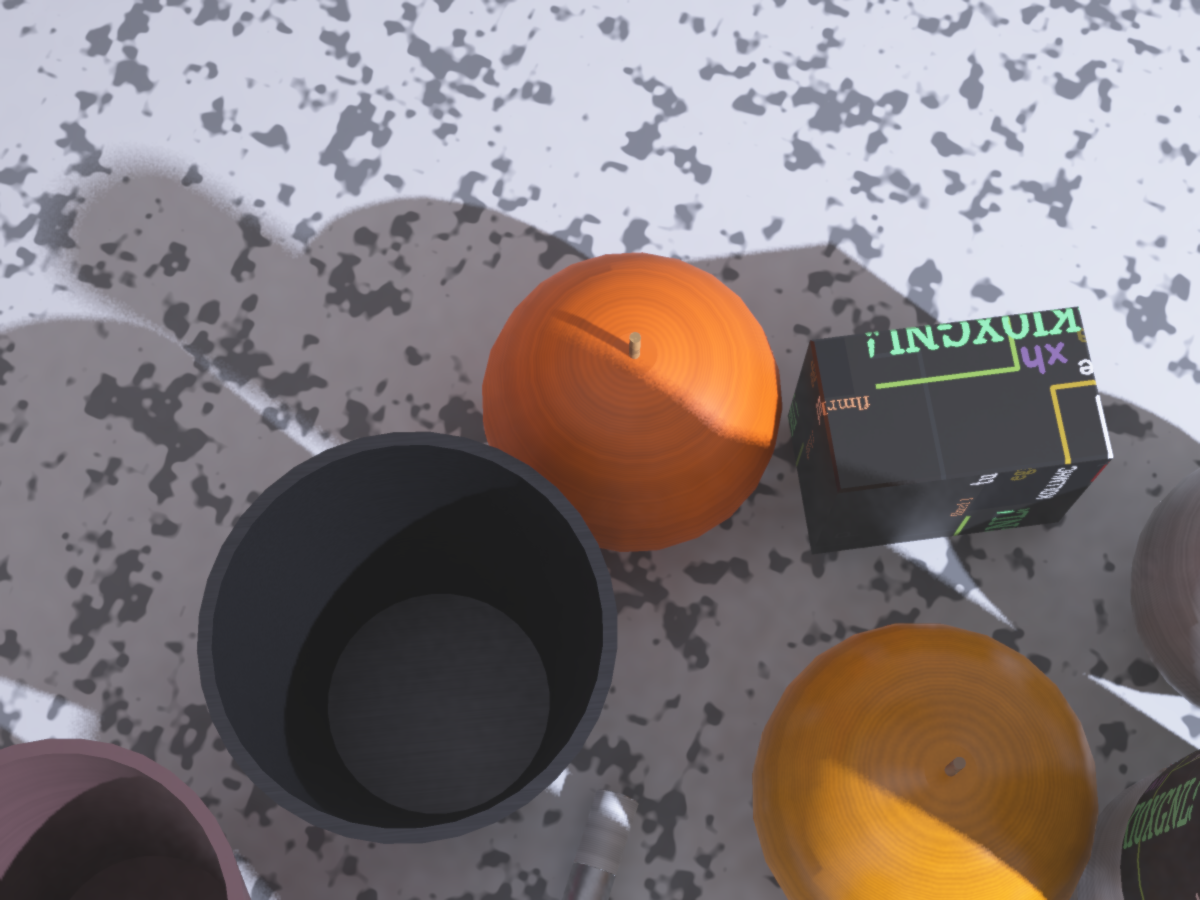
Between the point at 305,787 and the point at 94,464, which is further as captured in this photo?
the point at 94,464

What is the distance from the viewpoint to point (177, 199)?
51.0 centimetres

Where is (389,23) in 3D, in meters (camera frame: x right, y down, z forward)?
(-0.058, -0.118, 0.526)

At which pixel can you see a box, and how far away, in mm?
[946,429], 431 mm

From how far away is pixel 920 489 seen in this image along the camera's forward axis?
1.424ft

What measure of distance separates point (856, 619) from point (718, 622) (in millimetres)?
35

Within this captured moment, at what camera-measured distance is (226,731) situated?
38.2cm

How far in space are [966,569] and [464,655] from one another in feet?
0.420

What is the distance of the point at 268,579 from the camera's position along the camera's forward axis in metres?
0.413

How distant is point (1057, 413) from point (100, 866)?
9.73 inches

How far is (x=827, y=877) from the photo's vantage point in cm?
40.1

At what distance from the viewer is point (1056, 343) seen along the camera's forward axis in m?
0.438

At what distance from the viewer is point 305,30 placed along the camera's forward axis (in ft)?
1.725

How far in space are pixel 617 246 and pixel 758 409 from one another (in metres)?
0.089

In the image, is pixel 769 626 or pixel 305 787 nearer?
pixel 305 787

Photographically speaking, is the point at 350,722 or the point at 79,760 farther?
the point at 350,722

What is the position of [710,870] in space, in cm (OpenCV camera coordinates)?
(2.7, 10.1, 45.6)

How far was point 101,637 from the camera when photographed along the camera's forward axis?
1.552 feet
